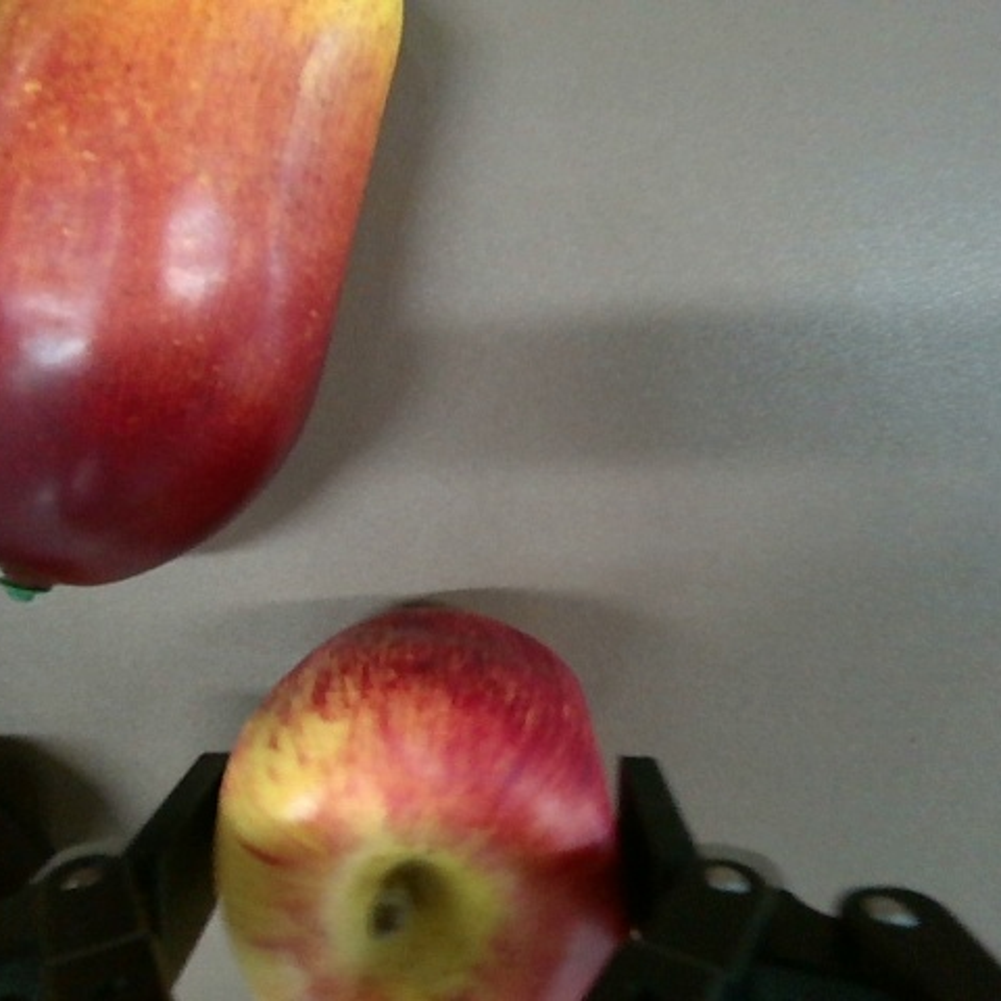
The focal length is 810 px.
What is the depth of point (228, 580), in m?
0.18
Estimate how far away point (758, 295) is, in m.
0.17
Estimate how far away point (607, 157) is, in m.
0.16
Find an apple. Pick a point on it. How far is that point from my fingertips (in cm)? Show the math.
Where the fingertips would meet: at (427, 815), depth ≈ 16.4 cm
Apple: at (418, 814), depth ≈ 11.6 cm
Forward = object depth - fingertip depth = 11.6 - 16.4 = -4.8 cm
Right of the fingertips ≈ 0.2 cm
Down from the fingertips ≈ -1.8 cm
Total distance = √(forward² + right² + down²) = √((-4.8)² + 0.2² + (-1.8)²) = 5.1 cm
